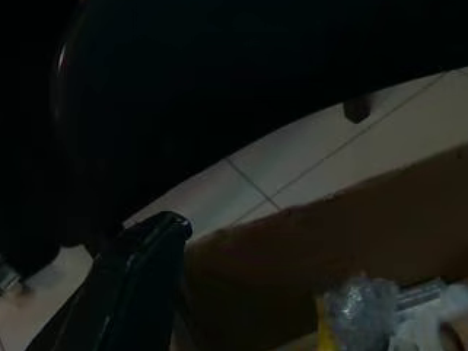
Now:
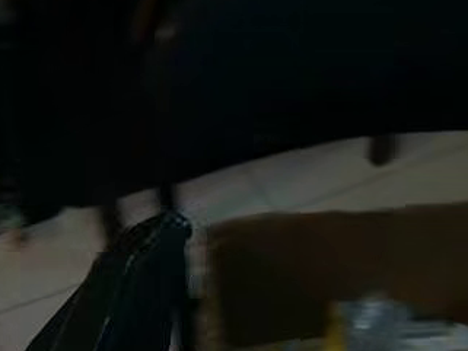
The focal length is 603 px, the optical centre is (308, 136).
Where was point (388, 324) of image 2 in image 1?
[374, 306]
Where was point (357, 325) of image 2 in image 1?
[344, 316]
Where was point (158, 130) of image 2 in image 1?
[82, 175]
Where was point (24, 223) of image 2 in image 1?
[19, 278]
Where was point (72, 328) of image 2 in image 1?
on the gripper
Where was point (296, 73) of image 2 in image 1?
[212, 74]
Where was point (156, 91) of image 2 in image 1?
[68, 135]
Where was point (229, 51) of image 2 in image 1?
[133, 73]
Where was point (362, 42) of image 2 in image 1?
[272, 23]
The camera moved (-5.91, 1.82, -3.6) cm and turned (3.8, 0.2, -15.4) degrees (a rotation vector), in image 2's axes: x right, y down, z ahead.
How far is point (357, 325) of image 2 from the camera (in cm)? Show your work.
In image 1: (344, 316)
Lens distortion: small
With the camera's turn undone = (344, 316) rotated by (-3.8, -0.2, 15.4) degrees = (287, 363)
Shift in x = 287 − 357 = -70 px
Pixels from centre = 287 − 308 = -21 px
Depth = (focal length × move right − pixels from centre × move ahead) / shift = (603 × (-5.91) − (-21) × (-3.6)) / (-70) = (-3563.73 − 75.6) / (-70) = -3639.33 / (-70) = 52.0 cm
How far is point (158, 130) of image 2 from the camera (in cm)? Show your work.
In image 1: (82, 175)
Lens distortion: small
With the camera's turn undone = (82, 175) rotated by (-3.8, -0.2, 15.4) degrees = (71, 153)
Shift in x = 71 − 158 = -87 px
Pixels from centre = 71 − 308 = -237 px
Depth = (focal length × move right − pixels from centre × move ahead) / shift = (603 × (-5.91) − (-237) × (-3.6)) / (-87) = (-3563.73 − 853.2) / (-87) = -4416.93 / (-87) = 50.8 cm
